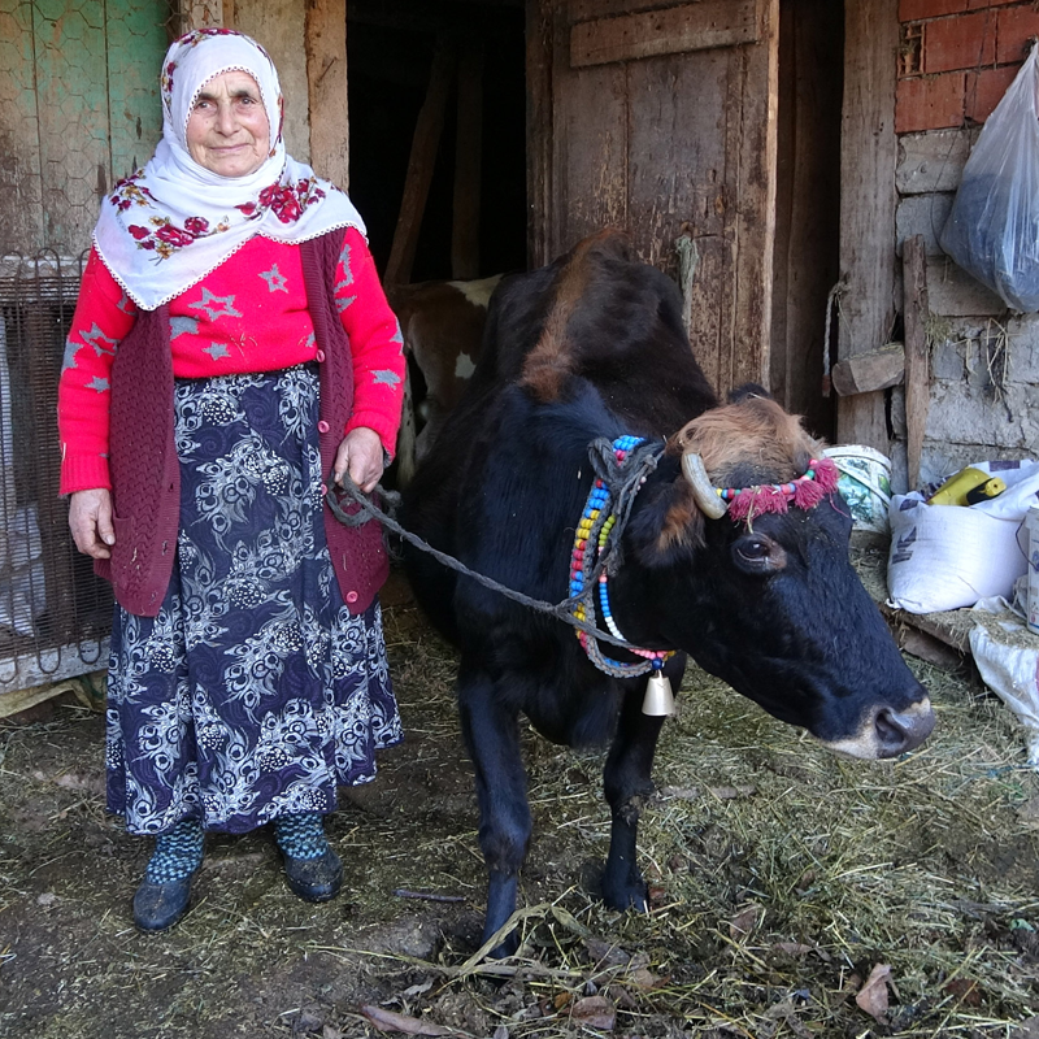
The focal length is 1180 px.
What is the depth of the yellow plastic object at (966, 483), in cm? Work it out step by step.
Edge pixels: (927, 502), (1002, 480)
True span ≈ 27.5 cm
Apparent span = √((1002 − 927)² + (502 − 480)²) = 78 px
Distance = focal length × true span / apparent span = 1180 × 27.5 / 78 = 416.0 cm
